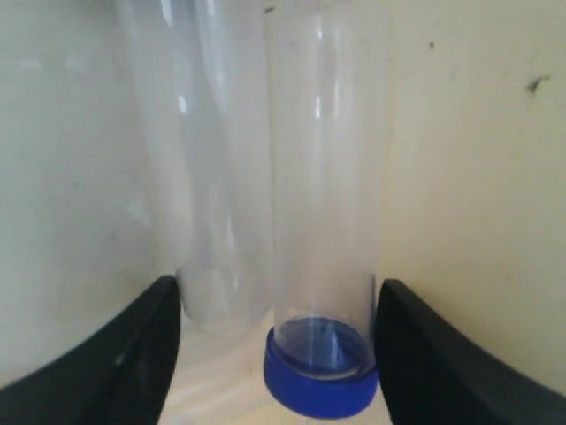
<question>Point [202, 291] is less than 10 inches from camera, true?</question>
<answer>Yes.</answer>
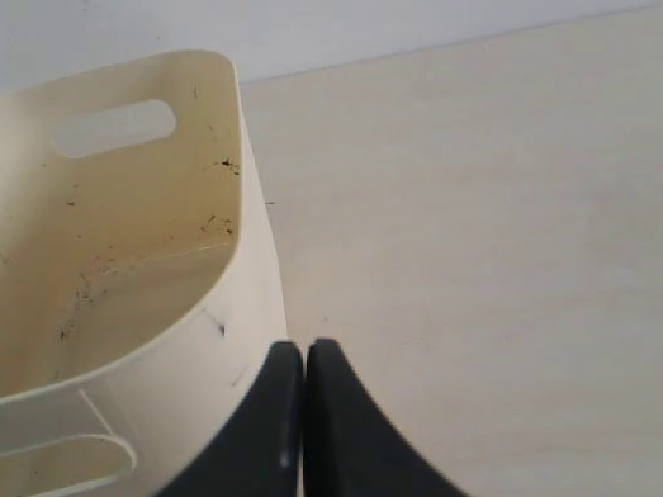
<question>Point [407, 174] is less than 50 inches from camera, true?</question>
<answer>Yes.</answer>
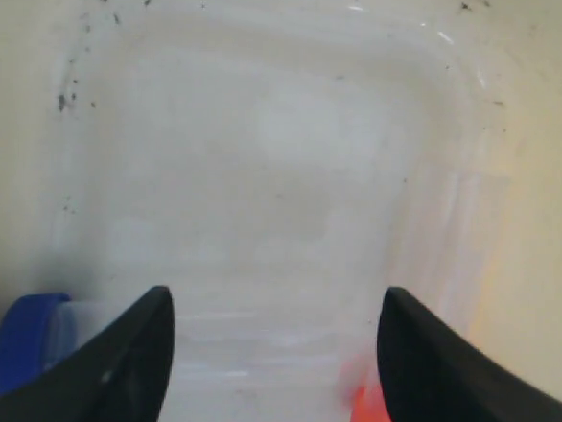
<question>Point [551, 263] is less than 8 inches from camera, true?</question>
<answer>Yes.</answer>
